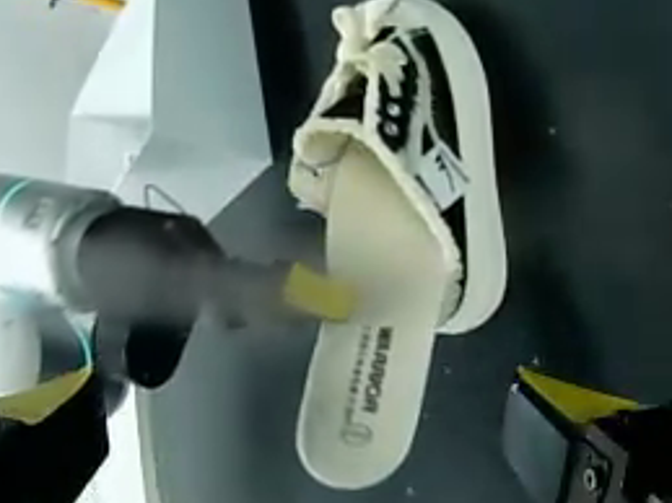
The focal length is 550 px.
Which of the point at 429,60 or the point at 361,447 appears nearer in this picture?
the point at 361,447

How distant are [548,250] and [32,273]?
0.36 meters

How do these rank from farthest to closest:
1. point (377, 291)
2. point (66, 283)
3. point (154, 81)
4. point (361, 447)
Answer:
point (154, 81), point (66, 283), point (377, 291), point (361, 447)

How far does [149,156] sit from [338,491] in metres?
0.37

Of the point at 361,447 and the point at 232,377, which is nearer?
the point at 361,447

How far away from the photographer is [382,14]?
37.6cm

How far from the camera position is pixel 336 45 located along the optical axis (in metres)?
0.51

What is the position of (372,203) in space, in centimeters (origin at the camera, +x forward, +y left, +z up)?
(34.0, -2.3, 3.0)

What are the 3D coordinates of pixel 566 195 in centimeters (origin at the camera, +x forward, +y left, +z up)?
(31.5, -14.2, 3.1)

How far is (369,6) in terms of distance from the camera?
389mm

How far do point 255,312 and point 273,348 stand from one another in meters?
0.22

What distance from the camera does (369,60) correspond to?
1.130 feet

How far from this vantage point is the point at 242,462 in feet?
1.85

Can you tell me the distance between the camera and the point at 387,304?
0.31 meters

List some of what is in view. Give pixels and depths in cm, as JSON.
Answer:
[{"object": "shoe", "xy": [419, 136], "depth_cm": 33.1}]

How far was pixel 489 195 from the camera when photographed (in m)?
0.35

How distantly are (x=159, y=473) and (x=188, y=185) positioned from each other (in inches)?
17.32

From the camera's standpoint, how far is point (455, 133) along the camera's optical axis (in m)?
0.34
